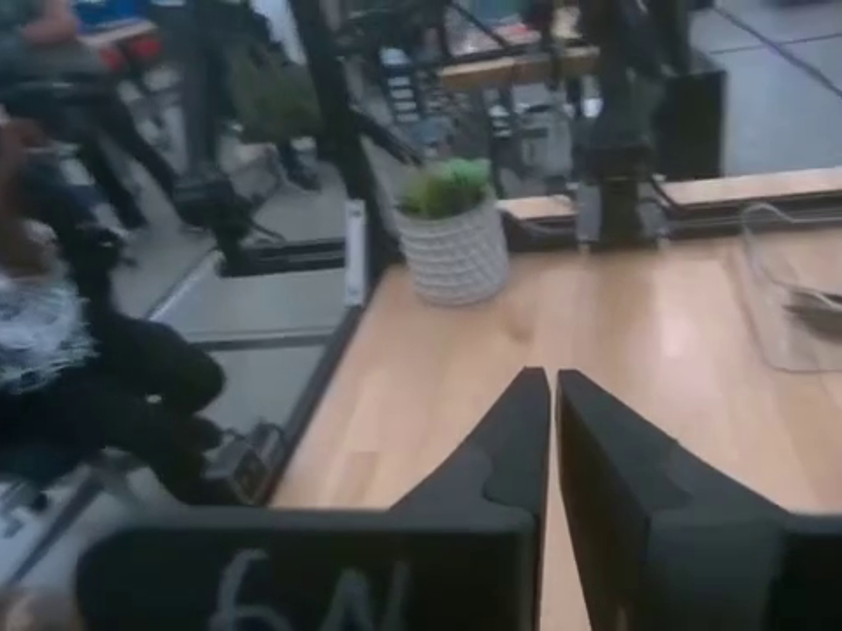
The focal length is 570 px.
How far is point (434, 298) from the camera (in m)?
0.749
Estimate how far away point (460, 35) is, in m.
2.112
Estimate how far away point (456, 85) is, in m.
1.912
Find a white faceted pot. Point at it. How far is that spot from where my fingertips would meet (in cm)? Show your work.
Where the fingertips would meet: at (553, 411), depth: about 10.9 cm
White faceted pot: at (456, 256), depth: about 70.1 cm
Ahead = object depth - fingertip depth = 70.1 - 10.9 = 59.2 cm
Right of the fingertips: about -6.1 cm
Down from the fingertips: about -9.0 cm
Distance = sqrt(ahead^2 + right^2 + down^2) = sqrt(59.2^2 + (-6.1)^2 + (-9.0)^2) = 60.2 cm
